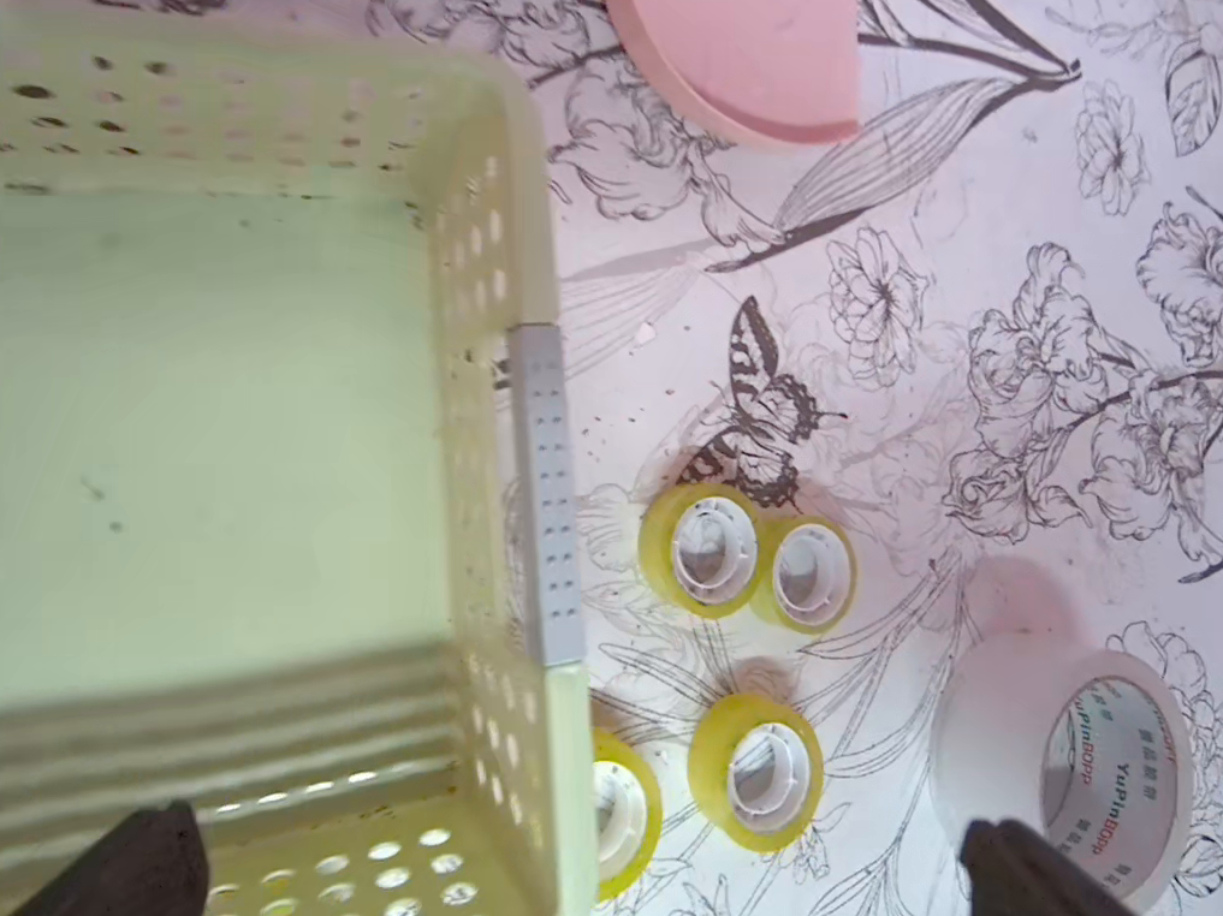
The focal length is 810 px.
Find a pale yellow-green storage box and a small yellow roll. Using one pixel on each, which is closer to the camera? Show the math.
Pale yellow-green storage box: pixel (22, 453), depth ≈ 22.9 cm
Small yellow roll: pixel (759, 773), depth ≈ 31.0 cm
Compare the depths: 22.9 < 31.0
Closer: pale yellow-green storage box
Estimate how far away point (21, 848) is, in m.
0.22
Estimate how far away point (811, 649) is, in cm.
32.6
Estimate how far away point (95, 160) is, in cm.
22.7
